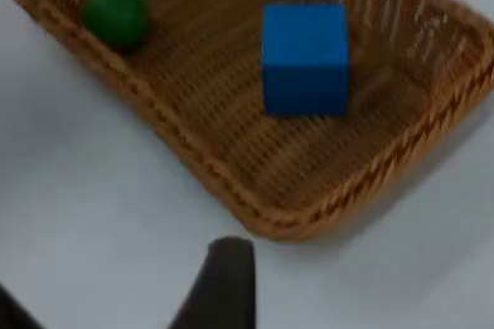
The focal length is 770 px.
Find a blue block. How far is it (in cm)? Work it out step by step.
Position in the image: (306, 48)
Endpoints: (305, 4), (305, 114)
Size in pixels = 114 - 4 = 110 px
Real size ≈ 6.6 cm
Distance from the camera = focal length * real size / size in pixels = 770 * 6.6 / 110 = 46.2 cm
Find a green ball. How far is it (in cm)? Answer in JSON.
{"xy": [116, 10], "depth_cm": 49.4}
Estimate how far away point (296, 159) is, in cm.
45.3
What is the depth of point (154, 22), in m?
0.537
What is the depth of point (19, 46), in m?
0.545
